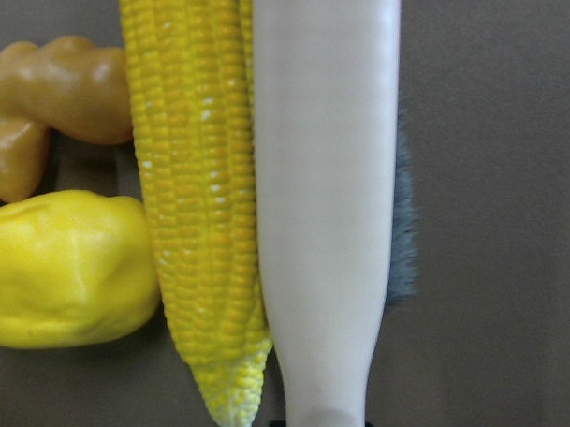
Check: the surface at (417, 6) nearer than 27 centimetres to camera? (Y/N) Y
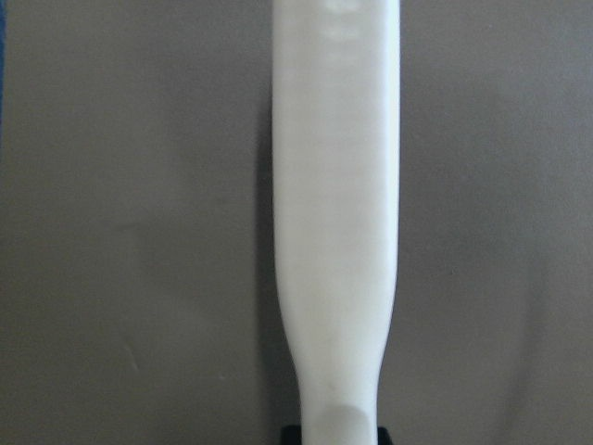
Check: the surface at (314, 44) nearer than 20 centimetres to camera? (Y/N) Y
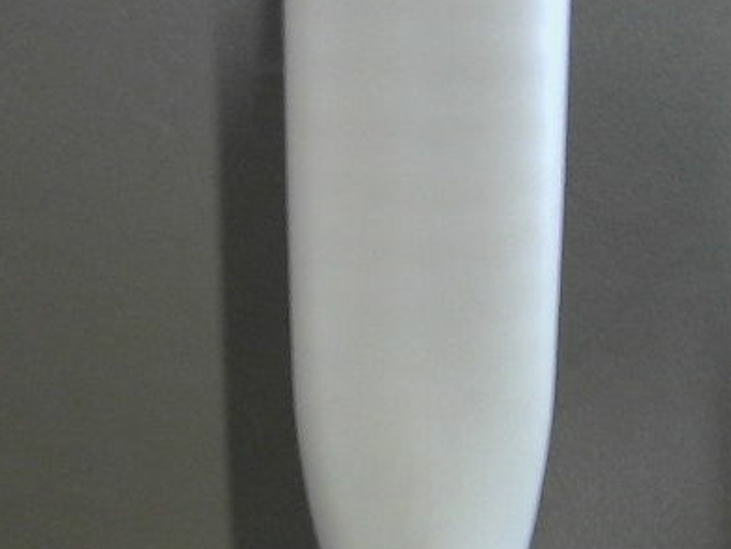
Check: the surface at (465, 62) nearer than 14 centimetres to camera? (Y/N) Y
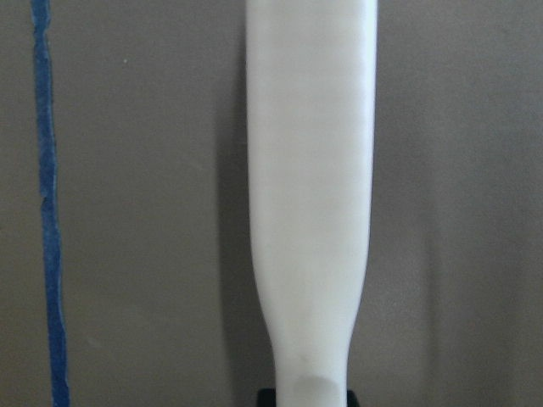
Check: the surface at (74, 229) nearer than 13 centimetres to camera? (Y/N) N
